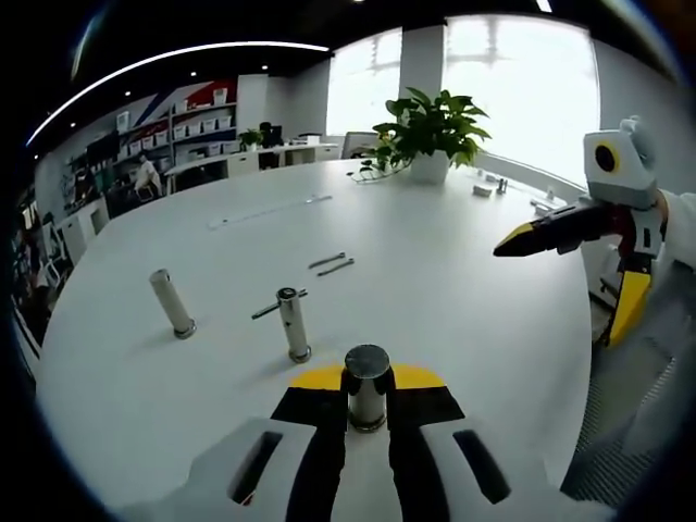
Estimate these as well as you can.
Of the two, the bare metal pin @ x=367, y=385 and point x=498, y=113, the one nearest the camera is the bare metal pin @ x=367, y=385.
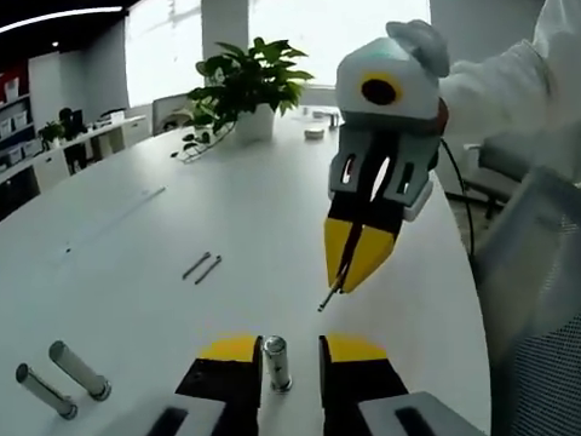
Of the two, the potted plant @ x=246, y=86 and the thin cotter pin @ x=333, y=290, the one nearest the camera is the thin cotter pin.
